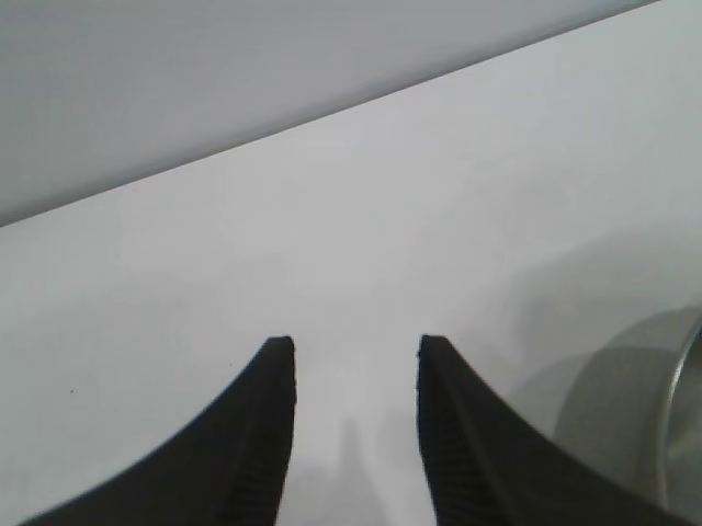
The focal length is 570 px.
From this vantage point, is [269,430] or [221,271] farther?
[221,271]

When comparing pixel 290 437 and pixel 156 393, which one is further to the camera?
pixel 156 393

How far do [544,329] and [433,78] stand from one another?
0.643 ft

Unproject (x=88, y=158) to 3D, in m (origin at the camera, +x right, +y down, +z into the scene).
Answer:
(-0.154, -0.052, 0.326)

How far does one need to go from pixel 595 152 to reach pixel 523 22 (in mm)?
108

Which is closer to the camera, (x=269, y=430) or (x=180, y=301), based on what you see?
(x=269, y=430)

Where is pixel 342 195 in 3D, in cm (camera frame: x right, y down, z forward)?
(-0.9, -3.2, 34.1)

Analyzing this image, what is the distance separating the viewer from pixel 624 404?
0.935ft

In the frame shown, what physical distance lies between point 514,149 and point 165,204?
21.8cm

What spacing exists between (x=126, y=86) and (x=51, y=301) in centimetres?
12.1

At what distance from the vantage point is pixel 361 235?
0.328 m

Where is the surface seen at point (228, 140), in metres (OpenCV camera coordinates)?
(-0.083, -0.069, 0.365)

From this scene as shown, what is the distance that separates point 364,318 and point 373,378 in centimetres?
3.3

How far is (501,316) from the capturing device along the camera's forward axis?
30.6 cm

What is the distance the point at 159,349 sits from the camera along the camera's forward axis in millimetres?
293

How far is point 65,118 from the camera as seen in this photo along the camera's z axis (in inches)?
11.65

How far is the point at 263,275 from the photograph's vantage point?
0.315 metres

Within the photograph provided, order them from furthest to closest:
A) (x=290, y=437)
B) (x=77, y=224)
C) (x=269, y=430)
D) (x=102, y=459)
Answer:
(x=77, y=224), (x=102, y=459), (x=290, y=437), (x=269, y=430)

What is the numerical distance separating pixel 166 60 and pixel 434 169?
0.540 ft

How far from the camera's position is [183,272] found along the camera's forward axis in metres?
0.315

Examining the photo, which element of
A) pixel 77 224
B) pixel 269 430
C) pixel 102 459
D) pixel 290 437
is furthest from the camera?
pixel 77 224

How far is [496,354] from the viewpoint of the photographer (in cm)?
29.6

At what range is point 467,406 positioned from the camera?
9.0 cm
